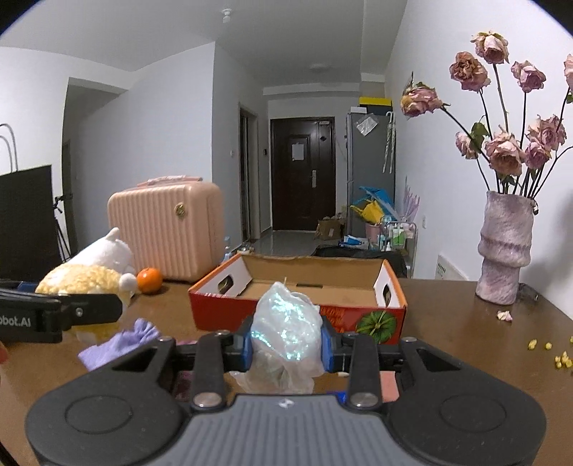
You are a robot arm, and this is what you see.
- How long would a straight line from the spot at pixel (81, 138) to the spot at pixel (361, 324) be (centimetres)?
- approximately 461.7cm
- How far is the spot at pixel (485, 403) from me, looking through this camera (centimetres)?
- approximately 4.4cm
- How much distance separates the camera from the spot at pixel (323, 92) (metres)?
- approximately 4.017m
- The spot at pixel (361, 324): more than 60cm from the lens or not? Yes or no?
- no
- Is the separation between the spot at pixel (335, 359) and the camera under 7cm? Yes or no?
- no
